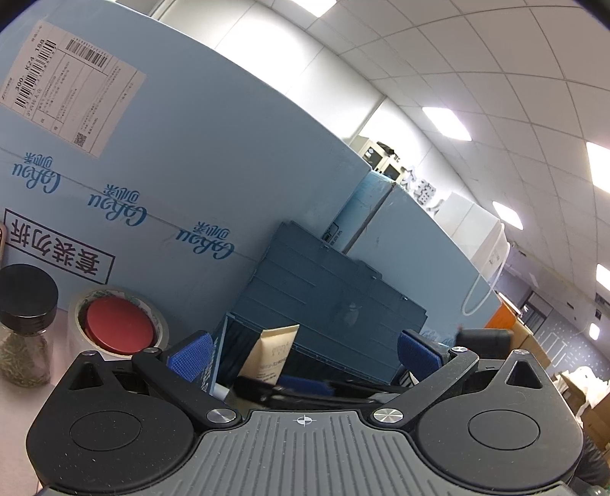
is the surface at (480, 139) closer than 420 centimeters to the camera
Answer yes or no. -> Yes.
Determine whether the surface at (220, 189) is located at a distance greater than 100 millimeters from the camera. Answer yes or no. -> Yes.
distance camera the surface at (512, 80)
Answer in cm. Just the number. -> 143.4
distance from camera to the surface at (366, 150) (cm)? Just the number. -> 344.4
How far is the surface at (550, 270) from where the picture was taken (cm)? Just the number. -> 397.7
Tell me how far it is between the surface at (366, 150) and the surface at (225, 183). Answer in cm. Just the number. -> 362.4
